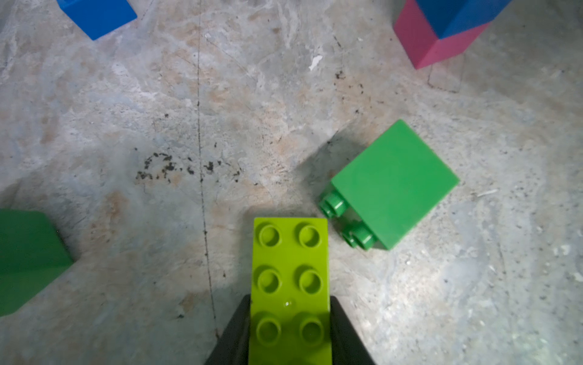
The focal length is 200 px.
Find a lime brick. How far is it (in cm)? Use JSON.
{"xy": [290, 290], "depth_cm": 8.1}
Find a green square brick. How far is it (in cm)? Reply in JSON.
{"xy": [395, 181], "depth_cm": 7.7}
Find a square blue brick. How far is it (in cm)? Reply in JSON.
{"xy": [98, 15], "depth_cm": 12.1}
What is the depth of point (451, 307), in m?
0.096
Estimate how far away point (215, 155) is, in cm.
11.2
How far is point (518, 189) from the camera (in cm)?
10.7
